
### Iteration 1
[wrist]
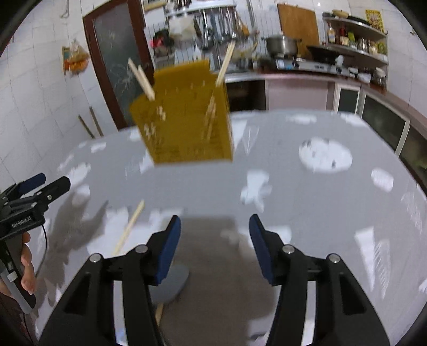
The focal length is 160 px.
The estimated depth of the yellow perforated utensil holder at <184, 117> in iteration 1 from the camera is 23.0 centimeters.
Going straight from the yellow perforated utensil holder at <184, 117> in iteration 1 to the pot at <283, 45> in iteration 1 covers 114.0 centimeters.

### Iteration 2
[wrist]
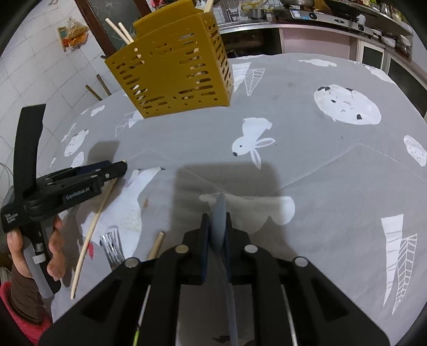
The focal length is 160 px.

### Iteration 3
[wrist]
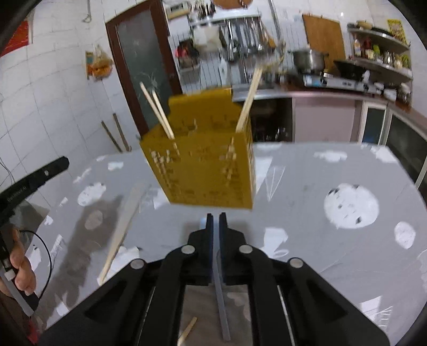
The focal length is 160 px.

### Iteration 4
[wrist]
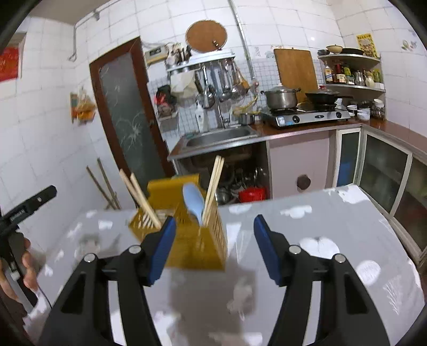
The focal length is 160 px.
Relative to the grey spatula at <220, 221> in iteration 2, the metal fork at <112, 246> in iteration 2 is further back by 3.5 centimeters.
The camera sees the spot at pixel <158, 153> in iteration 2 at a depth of 19.1 centimeters.
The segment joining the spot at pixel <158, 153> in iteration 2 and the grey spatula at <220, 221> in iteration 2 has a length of 12.5 centimeters.
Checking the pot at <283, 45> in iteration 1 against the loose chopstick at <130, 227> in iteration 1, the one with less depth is the loose chopstick.
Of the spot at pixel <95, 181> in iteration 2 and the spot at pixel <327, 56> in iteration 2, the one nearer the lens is the spot at pixel <95, 181> in iteration 2.
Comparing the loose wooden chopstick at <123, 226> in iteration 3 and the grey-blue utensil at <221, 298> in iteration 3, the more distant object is the loose wooden chopstick.
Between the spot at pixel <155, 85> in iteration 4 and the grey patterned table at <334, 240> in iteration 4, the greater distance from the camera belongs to the spot at pixel <155, 85> in iteration 4.
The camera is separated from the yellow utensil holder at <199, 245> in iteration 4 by 24.2 centimeters.
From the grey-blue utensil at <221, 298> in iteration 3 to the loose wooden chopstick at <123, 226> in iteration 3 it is 21.8 centimeters.
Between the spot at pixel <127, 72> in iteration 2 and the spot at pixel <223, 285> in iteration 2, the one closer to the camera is the spot at pixel <223, 285> in iteration 2.
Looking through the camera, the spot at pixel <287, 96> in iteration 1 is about 95.8 centimeters away.
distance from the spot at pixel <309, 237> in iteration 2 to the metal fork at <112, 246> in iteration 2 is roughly 18.7 centimeters
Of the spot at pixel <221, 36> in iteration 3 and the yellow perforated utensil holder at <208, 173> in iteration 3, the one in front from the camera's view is the yellow perforated utensil holder at <208, 173> in iteration 3.
